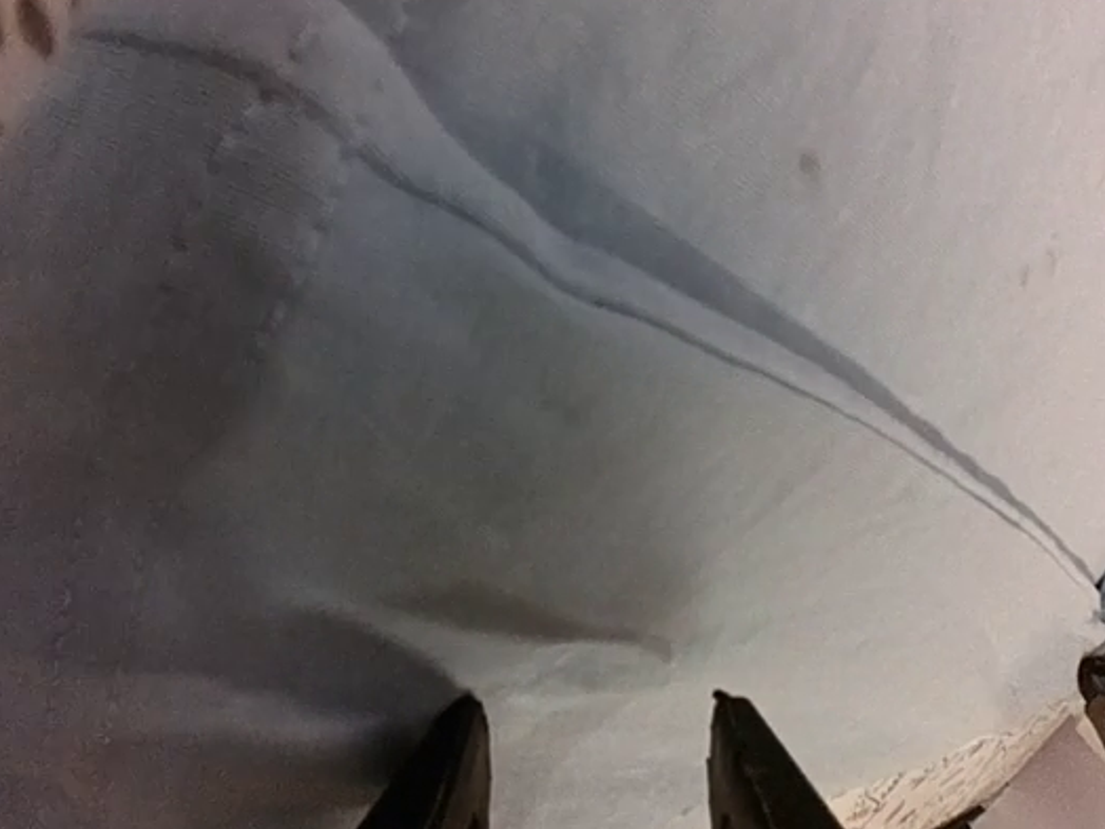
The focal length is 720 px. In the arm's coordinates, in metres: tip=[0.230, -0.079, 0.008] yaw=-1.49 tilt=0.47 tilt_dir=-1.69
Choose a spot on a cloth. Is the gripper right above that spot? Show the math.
Cloth: pixel (587, 298)
Where the gripper would land: (574, 685)
Error right in the picture ≈ 0.003 m
Error up in the picture ≈ 0.062 m
Picture right, in the arm's axes = (cos(yaw), sin(yaw)) = (cos(-1.49), sin(-1.49)) = (0.081, -0.997)
Picture up, in the arm's axes = (-sin(yaw), cos(yaw)) = (0.997, 0.081)
Move = error right × picture right + error up × picture up = 0.003 × (0.081, -0.997) + 0.062 × (0.997, 0.081) = (0.062, 0.002) m
Target = tip + move = (0.230, -0.079) + (0.062, 0.002) = (0.292, -0.077) m
Distance to move = √(0.062² + 0.002²) = 0.062 m
Lined up (within 0.02 m)? 0.062 ≥ 0.02, so no
